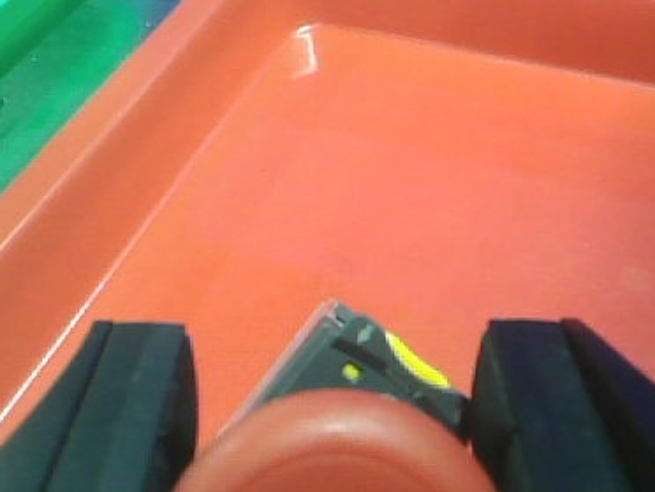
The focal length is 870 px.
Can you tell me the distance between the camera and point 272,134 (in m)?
0.285

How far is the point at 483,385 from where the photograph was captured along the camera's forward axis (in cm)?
10.6

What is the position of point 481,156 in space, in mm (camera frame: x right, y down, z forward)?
(48, -28, 270)

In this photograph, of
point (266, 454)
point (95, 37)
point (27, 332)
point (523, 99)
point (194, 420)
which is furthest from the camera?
point (95, 37)

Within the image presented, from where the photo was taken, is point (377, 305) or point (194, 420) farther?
point (377, 305)

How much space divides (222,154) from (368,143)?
4.8cm

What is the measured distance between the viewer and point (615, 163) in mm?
262

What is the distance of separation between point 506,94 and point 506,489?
20.9 centimetres

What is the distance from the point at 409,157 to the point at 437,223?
2.8 centimetres

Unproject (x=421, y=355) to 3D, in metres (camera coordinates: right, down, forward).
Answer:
(0.024, 0.028, 0.230)

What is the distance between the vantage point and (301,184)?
0.886 ft

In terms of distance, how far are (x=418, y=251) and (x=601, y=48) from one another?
9.6 cm

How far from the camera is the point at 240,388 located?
22.9 cm

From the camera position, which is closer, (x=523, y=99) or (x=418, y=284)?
(x=418, y=284)

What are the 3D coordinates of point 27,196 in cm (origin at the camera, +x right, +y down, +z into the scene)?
(-8.2, -1.4, 23.8)

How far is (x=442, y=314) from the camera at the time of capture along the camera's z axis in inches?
9.28

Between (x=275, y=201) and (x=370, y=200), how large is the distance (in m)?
0.029

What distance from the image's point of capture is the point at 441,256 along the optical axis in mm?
248

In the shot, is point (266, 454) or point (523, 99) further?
point (523, 99)

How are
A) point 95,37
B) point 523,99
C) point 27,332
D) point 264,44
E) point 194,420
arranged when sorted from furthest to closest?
point 95,37 > point 264,44 > point 523,99 > point 27,332 > point 194,420

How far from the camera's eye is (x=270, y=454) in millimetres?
87

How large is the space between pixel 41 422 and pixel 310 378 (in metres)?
0.044

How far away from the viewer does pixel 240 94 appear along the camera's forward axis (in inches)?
11.68
